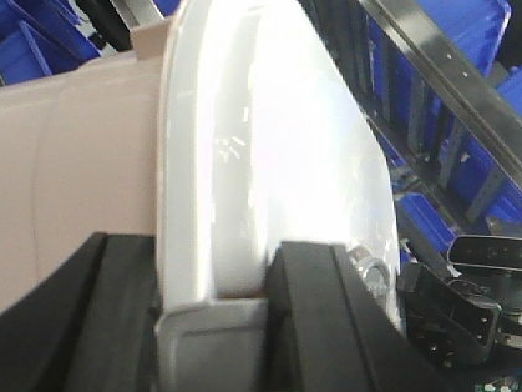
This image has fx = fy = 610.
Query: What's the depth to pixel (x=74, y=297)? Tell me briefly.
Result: Somewhere near 3.5 in.
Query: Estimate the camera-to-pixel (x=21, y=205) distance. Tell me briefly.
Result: Maybe 5.8 in.
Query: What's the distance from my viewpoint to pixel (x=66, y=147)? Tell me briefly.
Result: 5.7 in or so.
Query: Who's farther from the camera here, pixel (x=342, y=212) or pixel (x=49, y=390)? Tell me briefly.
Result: Farther: pixel (x=342, y=212)
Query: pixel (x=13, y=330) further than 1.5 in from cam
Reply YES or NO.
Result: YES.
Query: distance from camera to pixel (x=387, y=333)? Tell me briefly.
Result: Around 3.6 in.
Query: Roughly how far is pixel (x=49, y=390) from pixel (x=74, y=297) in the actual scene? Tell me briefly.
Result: The distance is about 0.8 in.
